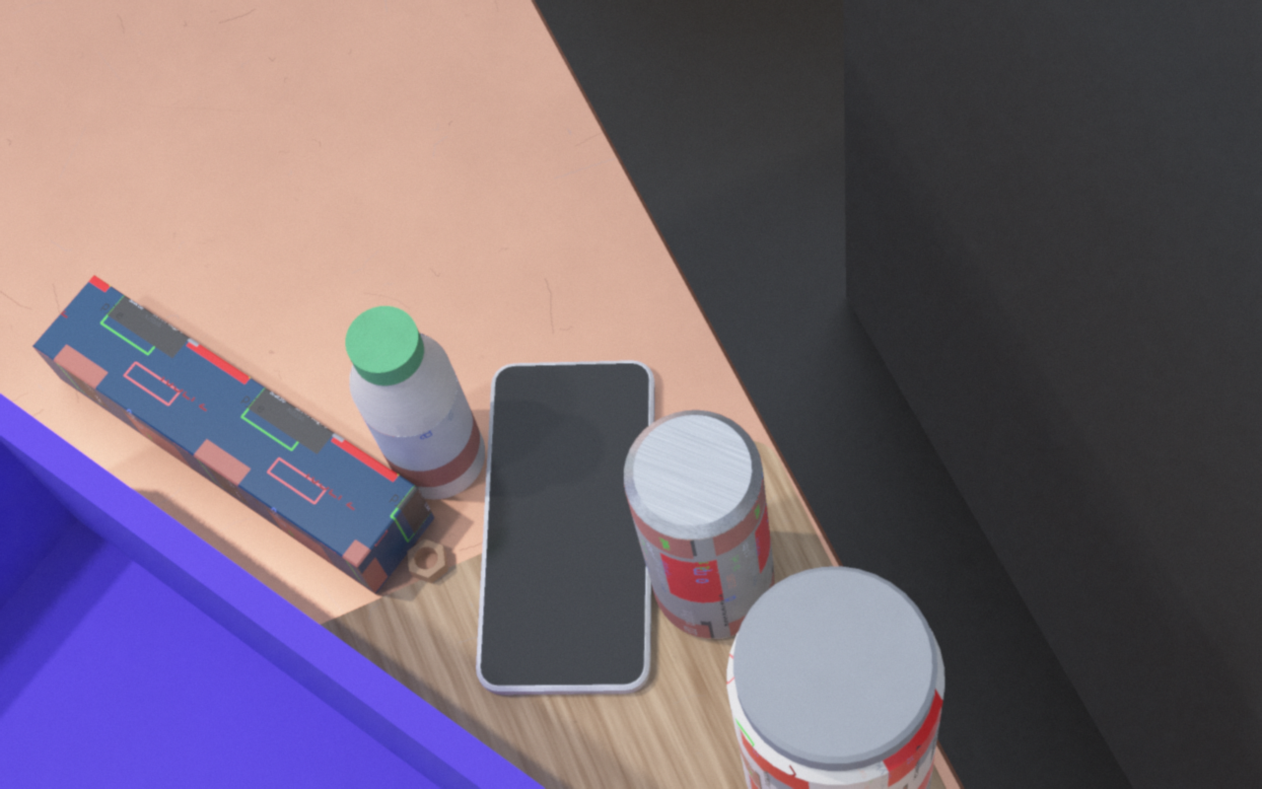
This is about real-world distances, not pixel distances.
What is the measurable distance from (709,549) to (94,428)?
337 mm

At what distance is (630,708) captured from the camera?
34.33 inches

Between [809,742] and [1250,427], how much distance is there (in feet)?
1.657

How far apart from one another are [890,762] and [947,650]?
1.095m

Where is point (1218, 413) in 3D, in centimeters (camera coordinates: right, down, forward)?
(33.2, 1.1, 115.0)

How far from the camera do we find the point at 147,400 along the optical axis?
91.3cm

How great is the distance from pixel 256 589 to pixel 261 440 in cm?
13.1

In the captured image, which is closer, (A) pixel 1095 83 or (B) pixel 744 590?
(B) pixel 744 590

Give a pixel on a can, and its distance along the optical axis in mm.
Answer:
(701,520), 761 mm

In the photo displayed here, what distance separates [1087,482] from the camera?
1.453 metres

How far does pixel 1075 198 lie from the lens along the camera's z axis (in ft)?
3.992

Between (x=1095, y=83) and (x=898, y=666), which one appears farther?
(x=1095, y=83)

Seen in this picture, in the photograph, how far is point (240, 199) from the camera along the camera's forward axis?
3.271 ft

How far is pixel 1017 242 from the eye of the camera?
1.360 metres

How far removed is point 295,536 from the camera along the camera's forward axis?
2.983 ft

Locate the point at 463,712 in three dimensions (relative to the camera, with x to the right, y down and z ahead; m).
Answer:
(-0.072, 0.137, 0.879)

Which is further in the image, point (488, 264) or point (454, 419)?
point (488, 264)

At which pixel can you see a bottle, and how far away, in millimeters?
(413, 402), 837 millimeters

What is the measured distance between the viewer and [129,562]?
920 millimetres
